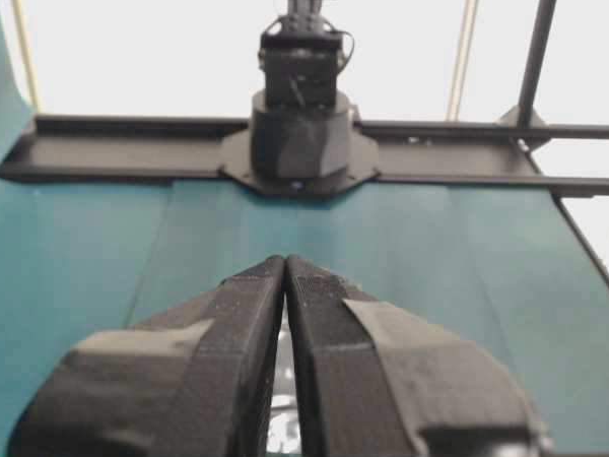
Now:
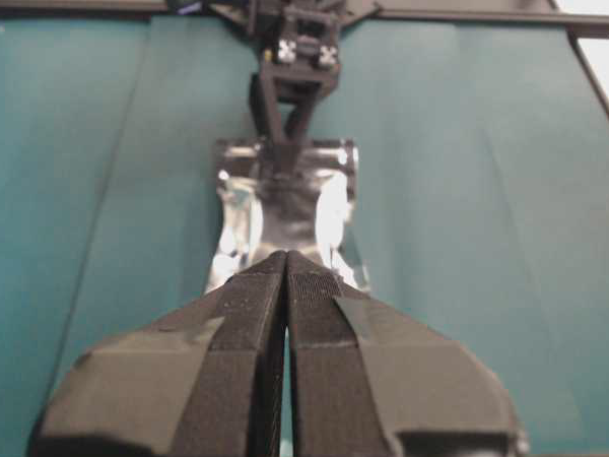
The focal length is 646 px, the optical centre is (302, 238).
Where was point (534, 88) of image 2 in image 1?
[523, 240]
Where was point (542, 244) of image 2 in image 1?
[539, 378]
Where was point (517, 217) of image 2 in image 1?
[513, 354]
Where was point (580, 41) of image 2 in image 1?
[564, 200]
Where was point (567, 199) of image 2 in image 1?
[561, 337]
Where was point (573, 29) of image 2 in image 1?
[557, 191]
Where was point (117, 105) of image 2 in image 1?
[138, 255]
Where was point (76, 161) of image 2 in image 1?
[98, 304]
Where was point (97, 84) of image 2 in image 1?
[122, 238]
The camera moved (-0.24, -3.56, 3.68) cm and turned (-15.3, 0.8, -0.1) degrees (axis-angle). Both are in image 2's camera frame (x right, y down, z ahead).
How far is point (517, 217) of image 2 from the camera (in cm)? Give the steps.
Same point in image 1: (513, 354)
Lens distortion: small
Corrected for the turn = (513, 354) rotated by (15.3, -0.8, 0.1) degrees = (501, 180)
Disparity in y = 180 - 217 = -37 px
Pixels from centre = 180 - 238 = -58 px
Depth = (focal length * move down - pixels from centre * move ahead) / disparity = (646 * (-3.56) - (-58) * 3.68) / (-37) = (-2299.76 - (-213.44)) / (-37) = -2086.32 / (-37) = 56.4 cm
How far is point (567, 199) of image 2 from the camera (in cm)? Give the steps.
Same point in image 1: (561, 337)
Lens distortion: small
Corrected for the turn = (561, 337) rotated by (15.3, -0.8, 0.1) degrees = (549, 164)
Disparity in y = 164 - 199 = -35 px
Pixels from centre = 164 - 238 = -74 px
Depth = (focal length * move down - pixels from centre * move ahead) / disparity = (646 * (-3.56) - (-74) * 3.68) / (-35) = (-2299.76 - (-272.32)) / (-35) = -2027.44 / (-35) = 57.9 cm
